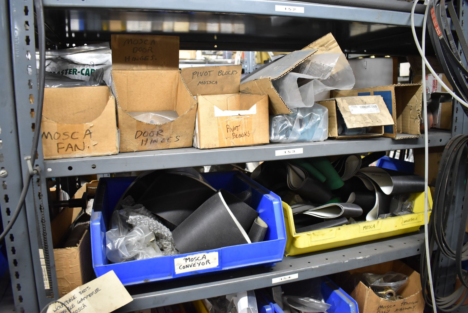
the open cardboard box at (151, 92) width across = 161 mm
length estimate for the blue bin on lower shelf at (168, 263) = 415 mm
length estimate for the open cardboard box at (151, 92) = 268 mm
